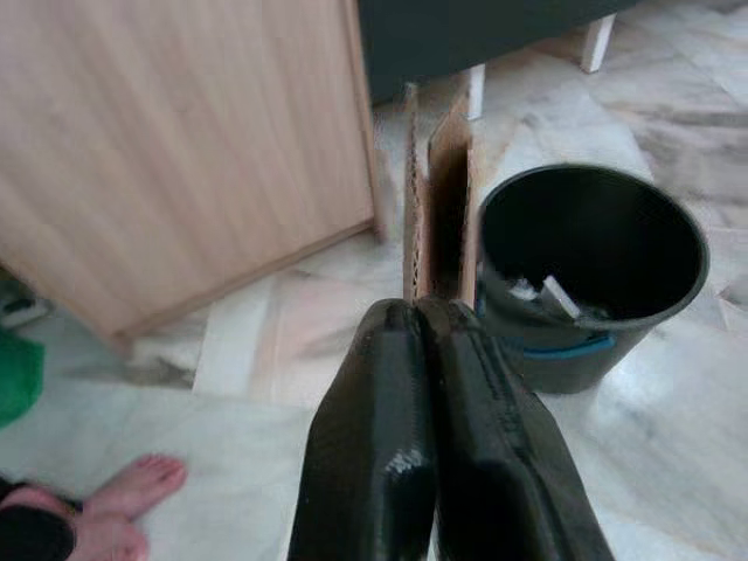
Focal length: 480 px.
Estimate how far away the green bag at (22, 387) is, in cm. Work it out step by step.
Actual span: about 13.9 cm
Edge pixels: (22, 339), (22, 415)
Apparent span = 415 - 339 = 76 px
Distance = focal length * actual span / apparent span = 480 * 13.9 / 76 = 87.8 cm
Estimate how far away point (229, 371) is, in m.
0.843
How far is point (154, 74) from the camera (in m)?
0.559
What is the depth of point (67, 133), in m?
0.561
